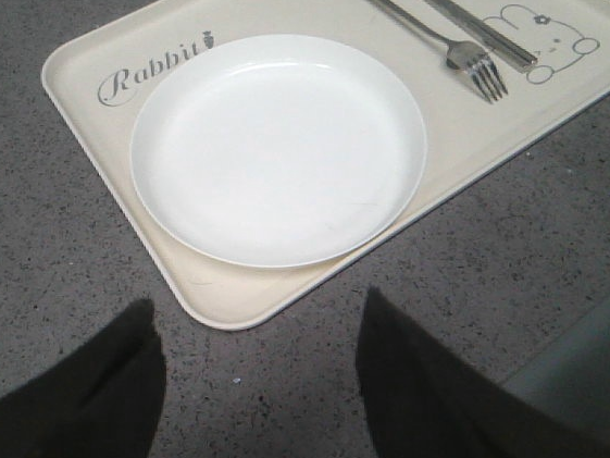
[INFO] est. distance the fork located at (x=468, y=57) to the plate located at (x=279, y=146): 144 millimeters
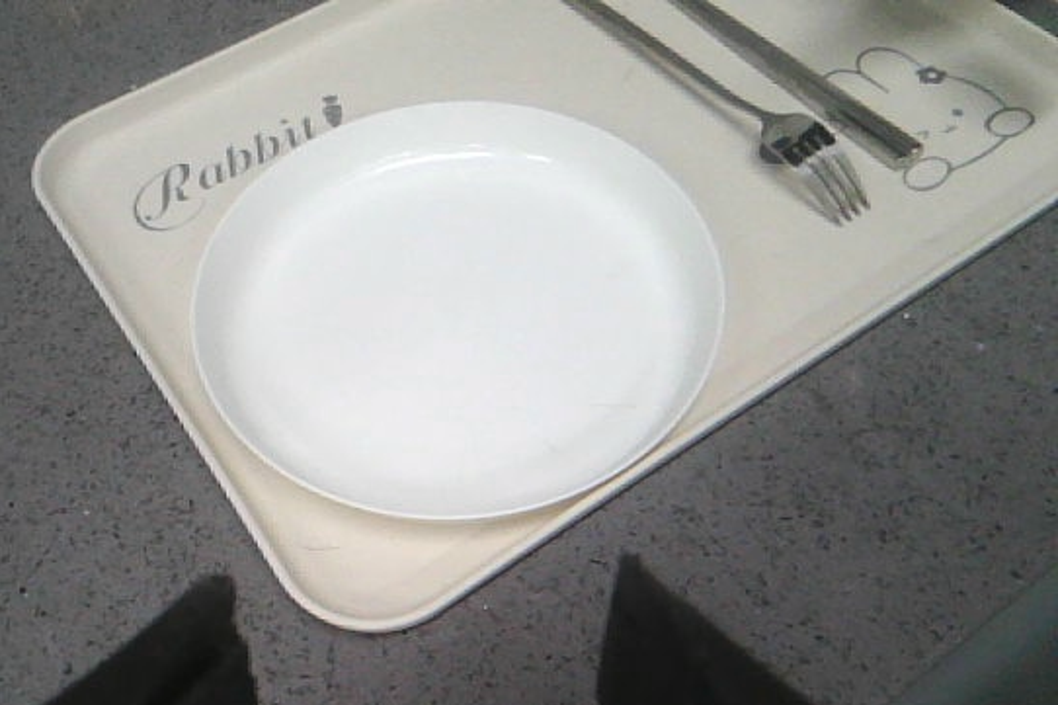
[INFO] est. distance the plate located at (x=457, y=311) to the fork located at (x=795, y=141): 146 millimeters
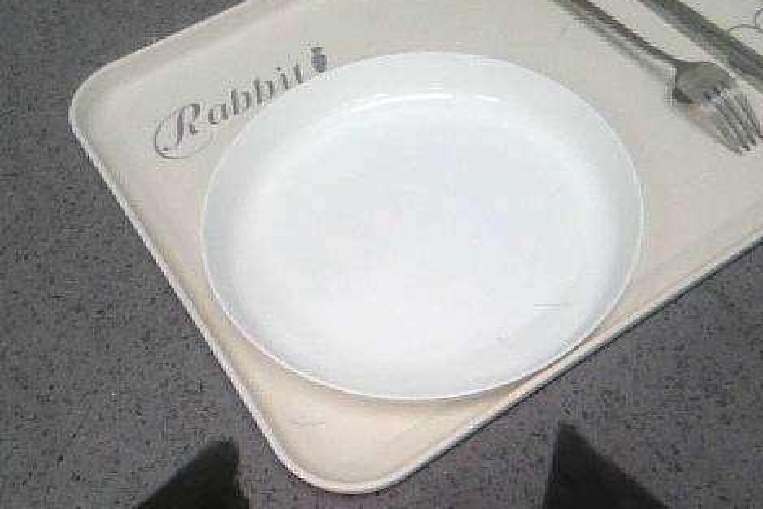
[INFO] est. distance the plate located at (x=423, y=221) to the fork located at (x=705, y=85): 145 millimeters
